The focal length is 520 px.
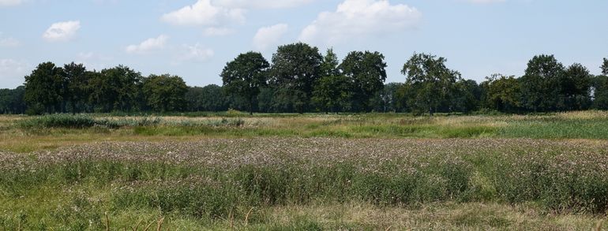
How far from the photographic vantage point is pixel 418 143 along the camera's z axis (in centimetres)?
2052

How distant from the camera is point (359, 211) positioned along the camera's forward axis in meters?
8.75

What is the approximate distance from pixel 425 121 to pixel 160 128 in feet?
70.1

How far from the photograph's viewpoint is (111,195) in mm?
9492

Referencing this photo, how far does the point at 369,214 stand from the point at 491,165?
5.51 meters

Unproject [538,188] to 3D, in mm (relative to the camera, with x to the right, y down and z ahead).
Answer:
(4498, 1411, 9945)

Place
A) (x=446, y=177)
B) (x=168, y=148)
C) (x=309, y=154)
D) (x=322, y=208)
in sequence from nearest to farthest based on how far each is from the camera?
1. (x=322, y=208)
2. (x=446, y=177)
3. (x=309, y=154)
4. (x=168, y=148)

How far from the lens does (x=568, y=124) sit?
37688mm

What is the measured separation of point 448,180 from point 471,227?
118 inches

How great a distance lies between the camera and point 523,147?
17266 mm

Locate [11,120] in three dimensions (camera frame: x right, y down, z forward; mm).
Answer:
(-31507, 510, 55750)

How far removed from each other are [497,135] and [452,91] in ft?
147

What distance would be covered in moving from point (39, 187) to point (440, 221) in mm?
8334

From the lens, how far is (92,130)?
3700cm

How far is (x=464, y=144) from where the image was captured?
1872cm

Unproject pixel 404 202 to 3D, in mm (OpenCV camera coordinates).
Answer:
(1933, 1667, 9938)

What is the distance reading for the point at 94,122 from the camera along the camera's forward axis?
41375 millimetres

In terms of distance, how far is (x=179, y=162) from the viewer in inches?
499

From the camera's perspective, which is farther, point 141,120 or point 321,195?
point 141,120

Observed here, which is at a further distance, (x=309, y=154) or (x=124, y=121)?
(x=124, y=121)

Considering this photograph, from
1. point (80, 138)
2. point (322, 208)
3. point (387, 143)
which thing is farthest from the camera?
point (80, 138)

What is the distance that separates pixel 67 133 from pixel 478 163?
2957cm

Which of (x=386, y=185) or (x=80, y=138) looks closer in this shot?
(x=386, y=185)
